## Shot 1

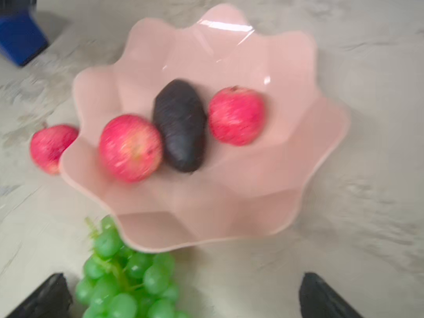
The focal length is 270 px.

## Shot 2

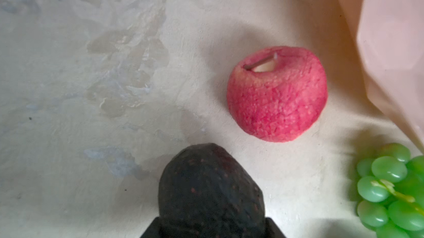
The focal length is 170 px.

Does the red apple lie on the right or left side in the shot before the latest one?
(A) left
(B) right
(A)
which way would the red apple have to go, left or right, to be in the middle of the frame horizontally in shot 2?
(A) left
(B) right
(A)
